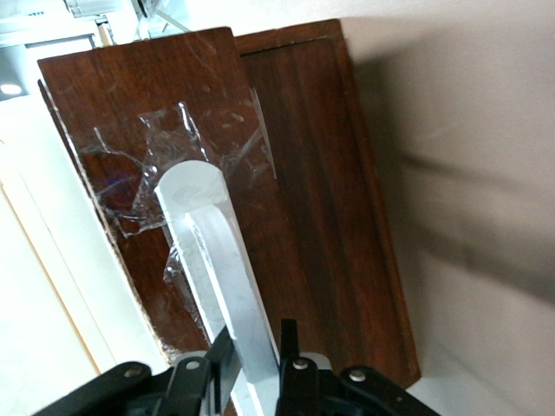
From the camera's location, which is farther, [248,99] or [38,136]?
[38,136]

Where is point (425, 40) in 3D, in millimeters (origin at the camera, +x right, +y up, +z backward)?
(88, 105, -203)

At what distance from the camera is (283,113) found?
0.809 ft

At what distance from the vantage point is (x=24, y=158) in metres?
0.203

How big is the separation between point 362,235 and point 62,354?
245 millimetres

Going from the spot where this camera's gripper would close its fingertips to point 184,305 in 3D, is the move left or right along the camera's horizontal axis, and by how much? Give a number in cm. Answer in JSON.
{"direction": "left", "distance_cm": 3.5}

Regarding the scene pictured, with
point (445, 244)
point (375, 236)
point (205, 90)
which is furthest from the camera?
point (375, 236)

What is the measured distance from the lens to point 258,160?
167 millimetres

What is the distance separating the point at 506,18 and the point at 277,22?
0.244 m

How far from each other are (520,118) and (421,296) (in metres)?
0.183

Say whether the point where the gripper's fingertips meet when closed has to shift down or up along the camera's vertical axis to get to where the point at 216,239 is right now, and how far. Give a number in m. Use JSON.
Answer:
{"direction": "up", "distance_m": 0.042}

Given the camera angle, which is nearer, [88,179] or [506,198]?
[88,179]

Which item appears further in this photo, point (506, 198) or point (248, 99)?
point (506, 198)

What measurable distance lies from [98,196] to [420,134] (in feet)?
0.668

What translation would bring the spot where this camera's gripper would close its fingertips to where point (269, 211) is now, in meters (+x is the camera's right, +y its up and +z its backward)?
(0.007, 0.053, -0.009)

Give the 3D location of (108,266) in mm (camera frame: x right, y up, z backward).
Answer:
(-117, -37, -229)

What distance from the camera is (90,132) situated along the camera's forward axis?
0.452 feet

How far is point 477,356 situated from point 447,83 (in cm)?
21.2

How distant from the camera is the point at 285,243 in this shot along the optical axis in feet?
0.588

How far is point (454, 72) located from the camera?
19.4cm

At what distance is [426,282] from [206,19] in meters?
0.503

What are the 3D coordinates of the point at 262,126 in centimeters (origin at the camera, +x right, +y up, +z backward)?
(-0.9, 4.3, -16.5)

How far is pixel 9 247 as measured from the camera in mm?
208

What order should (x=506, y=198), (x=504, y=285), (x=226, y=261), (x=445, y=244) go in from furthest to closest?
(x=445, y=244) → (x=504, y=285) → (x=506, y=198) → (x=226, y=261)

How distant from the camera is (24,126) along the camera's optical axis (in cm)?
20.3

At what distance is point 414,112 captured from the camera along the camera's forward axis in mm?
232

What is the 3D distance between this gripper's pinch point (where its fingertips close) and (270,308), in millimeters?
19
